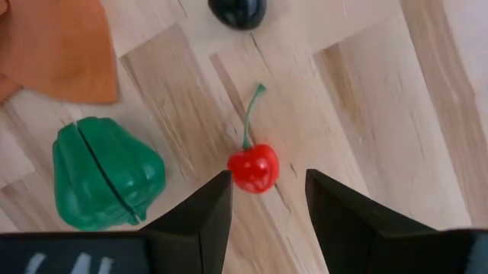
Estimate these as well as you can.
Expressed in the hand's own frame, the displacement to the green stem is 0.4 cm to the left, 3.4 cm up and 3.3 cm forward.
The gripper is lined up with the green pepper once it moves 7.2 cm to the left and 0.5 cm up.
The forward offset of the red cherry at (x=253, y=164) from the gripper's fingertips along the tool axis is 1.4 cm.
